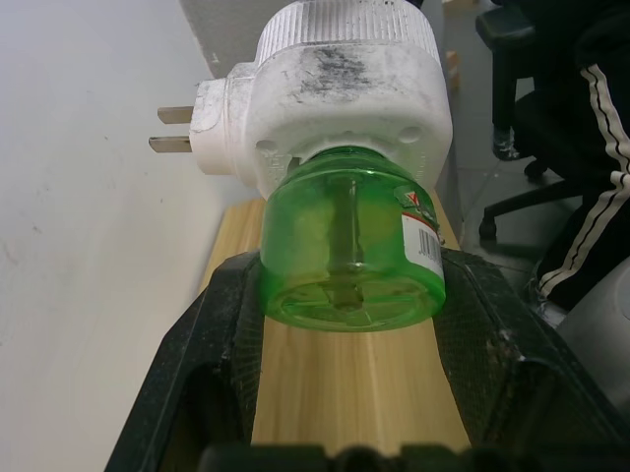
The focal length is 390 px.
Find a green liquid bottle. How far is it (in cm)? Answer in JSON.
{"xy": [350, 260], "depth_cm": 7.3}
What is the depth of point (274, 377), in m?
0.336
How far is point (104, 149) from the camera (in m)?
0.363
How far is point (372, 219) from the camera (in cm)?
7.6
